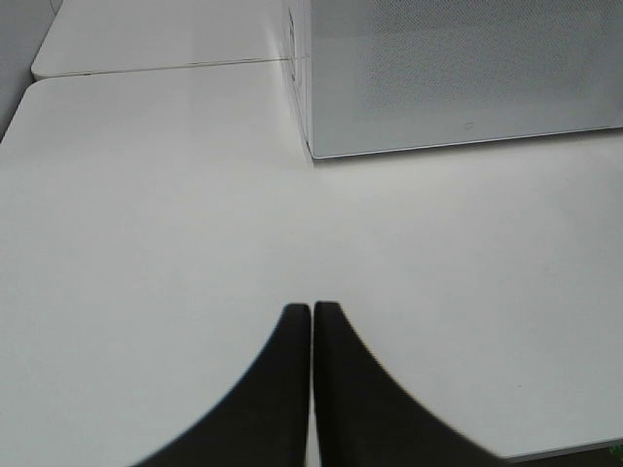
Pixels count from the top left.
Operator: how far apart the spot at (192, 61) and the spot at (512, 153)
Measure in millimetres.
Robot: roughly 444 millimetres
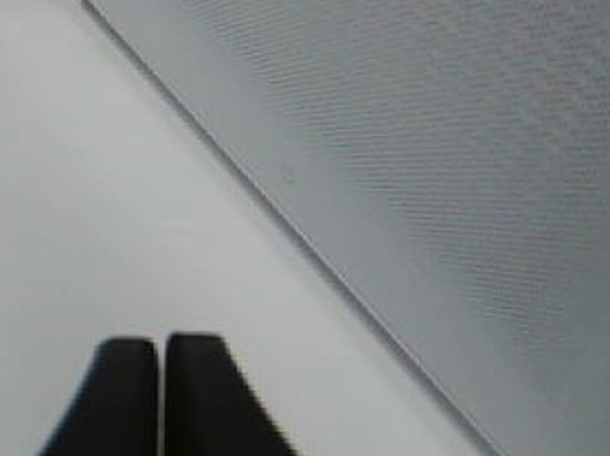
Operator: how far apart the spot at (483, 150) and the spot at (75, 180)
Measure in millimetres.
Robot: roughly 183 millimetres
